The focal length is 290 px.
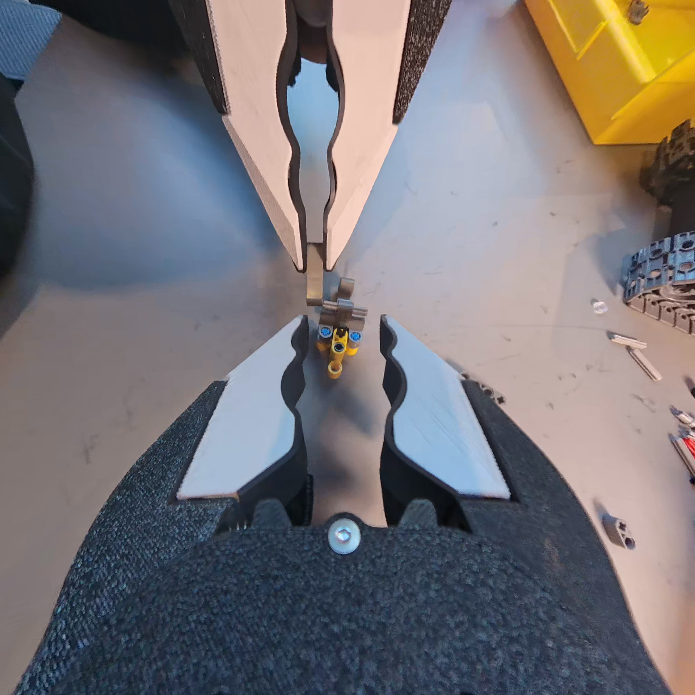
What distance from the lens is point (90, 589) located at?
4.8cm

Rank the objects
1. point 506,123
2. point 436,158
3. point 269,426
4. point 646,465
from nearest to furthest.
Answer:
point 269,426 → point 646,465 → point 436,158 → point 506,123

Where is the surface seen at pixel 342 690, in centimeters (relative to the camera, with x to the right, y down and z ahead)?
(-0.1, 4.3, 3.7)

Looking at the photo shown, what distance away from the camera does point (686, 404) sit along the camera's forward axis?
0.19 metres

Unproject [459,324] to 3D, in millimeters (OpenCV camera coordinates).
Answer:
(71, -14, 184)

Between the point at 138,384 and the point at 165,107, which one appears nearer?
the point at 138,384

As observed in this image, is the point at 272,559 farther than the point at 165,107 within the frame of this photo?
No

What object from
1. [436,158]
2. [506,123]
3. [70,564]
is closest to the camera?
[70,564]

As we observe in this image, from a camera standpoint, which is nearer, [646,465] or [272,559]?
[272,559]

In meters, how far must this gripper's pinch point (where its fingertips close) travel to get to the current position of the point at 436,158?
0.16

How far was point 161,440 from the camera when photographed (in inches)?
2.88

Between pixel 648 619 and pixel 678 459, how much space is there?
0.301 feet

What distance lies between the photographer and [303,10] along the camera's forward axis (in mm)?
112

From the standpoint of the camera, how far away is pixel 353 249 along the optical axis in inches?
7.34

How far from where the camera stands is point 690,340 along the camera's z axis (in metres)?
0.21

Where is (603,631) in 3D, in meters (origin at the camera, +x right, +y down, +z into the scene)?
(0.039, 0.043, 0.044)

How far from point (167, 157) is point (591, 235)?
0.30 metres

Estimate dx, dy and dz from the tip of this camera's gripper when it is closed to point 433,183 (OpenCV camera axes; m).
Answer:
(0.062, -0.104, 0.058)

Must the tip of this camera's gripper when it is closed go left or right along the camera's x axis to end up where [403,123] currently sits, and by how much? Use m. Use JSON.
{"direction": "right", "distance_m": 0.042}

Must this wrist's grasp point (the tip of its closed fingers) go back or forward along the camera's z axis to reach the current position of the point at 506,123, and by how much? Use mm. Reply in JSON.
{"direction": "forward", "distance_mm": 85}

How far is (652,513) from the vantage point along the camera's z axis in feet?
0.56

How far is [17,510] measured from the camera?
0.13m

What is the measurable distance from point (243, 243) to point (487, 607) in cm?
18.7

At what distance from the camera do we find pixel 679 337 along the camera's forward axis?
0.675 feet

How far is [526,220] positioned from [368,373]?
0.17 metres

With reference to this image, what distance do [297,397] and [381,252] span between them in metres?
0.12

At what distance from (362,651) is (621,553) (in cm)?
20.5
